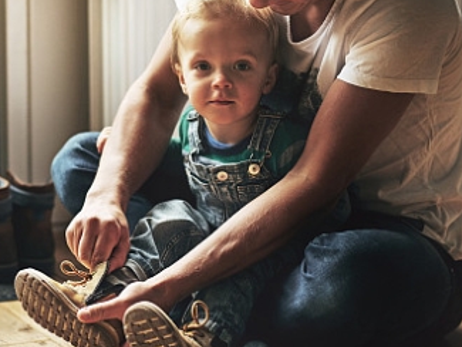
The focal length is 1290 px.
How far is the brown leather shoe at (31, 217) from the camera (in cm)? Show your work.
Edge pixels: (9, 172), (52, 274)
Real size across the view ≈ 22.8 cm
Size in the image = √((52 − 9)² + (274 − 172)²) = 111 px
Distance = focal length × real size / size in the image = 1290 × 22.8 / 111 = 265.0 cm
